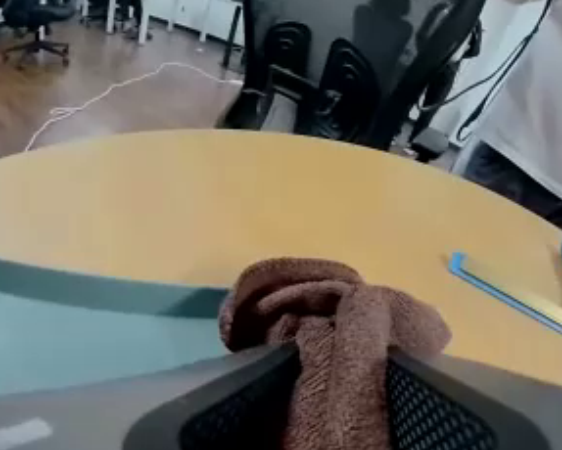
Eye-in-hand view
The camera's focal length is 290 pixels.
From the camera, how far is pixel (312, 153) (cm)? 28.9 centimetres
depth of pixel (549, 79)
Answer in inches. 14.5 inches
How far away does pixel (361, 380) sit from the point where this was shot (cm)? 8.4 centimetres
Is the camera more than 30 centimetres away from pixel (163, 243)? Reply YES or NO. NO
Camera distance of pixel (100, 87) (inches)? 86.7 inches
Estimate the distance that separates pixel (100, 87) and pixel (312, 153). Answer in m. 2.672 metres
